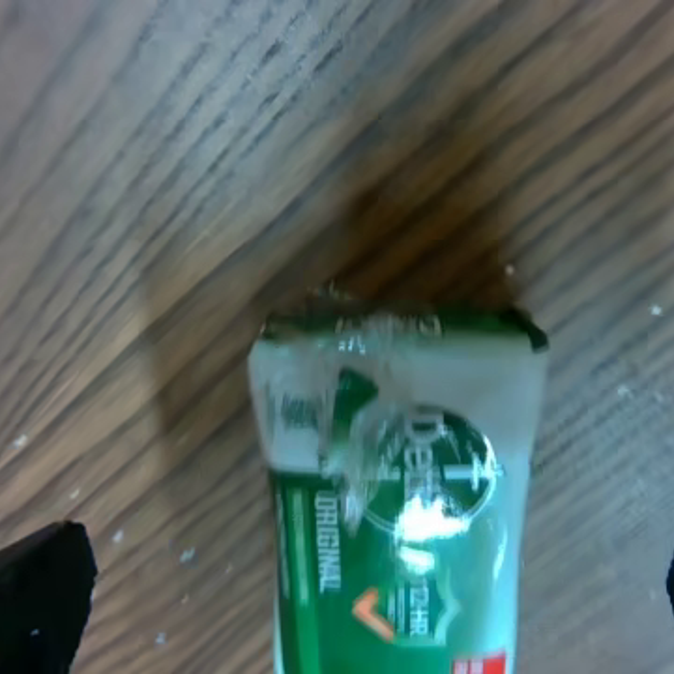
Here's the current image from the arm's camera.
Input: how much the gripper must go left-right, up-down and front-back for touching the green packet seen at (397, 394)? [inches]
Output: 0.2in to the right; 0.6in up; 1.0in forward.
